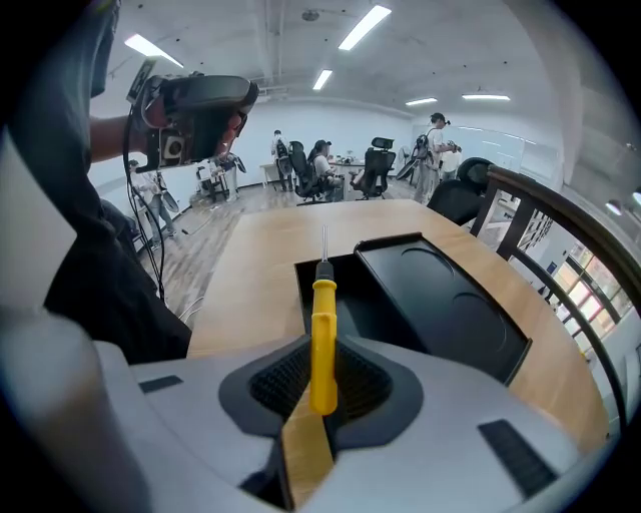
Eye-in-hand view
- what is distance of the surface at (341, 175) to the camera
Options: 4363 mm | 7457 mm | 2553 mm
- 2553 mm
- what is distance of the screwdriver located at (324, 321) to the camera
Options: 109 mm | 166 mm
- 109 mm
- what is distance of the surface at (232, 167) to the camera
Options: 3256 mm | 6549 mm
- 3256 mm
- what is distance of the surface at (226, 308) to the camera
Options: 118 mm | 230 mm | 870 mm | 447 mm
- 230 mm
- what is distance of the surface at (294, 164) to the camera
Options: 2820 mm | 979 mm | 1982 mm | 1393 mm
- 1982 mm
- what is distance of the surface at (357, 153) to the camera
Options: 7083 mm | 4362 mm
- 4362 mm
